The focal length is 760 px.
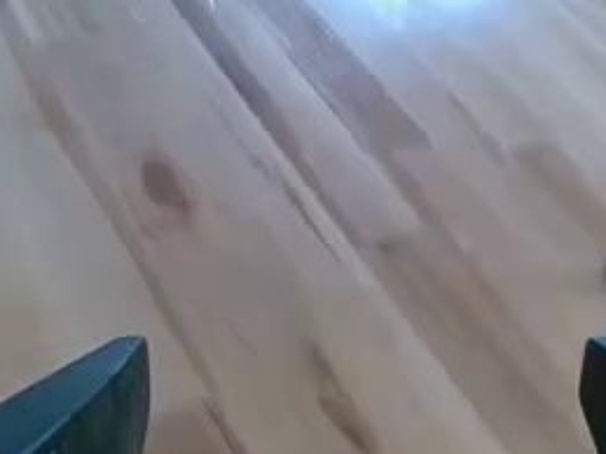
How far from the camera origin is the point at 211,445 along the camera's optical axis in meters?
0.257

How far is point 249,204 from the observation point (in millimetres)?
340

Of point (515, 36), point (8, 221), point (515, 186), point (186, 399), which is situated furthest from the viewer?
point (515, 36)

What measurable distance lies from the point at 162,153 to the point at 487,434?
0.186 metres

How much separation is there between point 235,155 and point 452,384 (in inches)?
5.73

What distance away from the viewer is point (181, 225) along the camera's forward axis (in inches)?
12.62

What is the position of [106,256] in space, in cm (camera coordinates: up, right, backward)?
(-1.2, -7.7, -29.9)

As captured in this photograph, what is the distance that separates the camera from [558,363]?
32.6 centimetres

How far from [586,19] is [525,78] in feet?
0.418

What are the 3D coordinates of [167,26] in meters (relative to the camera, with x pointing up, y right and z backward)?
(0.109, -0.074, -0.416)

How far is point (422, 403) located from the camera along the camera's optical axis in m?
0.293

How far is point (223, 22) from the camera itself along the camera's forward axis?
1.425ft

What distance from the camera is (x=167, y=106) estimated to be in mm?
370

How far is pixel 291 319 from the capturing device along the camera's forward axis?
0.993 feet

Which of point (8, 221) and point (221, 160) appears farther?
point (221, 160)

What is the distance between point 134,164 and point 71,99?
4.9cm

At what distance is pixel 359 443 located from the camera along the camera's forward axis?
27.3cm

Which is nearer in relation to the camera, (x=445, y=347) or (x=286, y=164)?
(x=445, y=347)

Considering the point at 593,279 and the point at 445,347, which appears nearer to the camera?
the point at 445,347

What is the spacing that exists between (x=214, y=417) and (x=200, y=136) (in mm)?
148

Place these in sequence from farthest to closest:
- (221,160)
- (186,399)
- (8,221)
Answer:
(221,160) > (8,221) > (186,399)

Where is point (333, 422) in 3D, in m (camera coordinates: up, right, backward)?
(-0.072, 0.011, -0.276)

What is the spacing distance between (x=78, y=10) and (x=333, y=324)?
0.737 ft
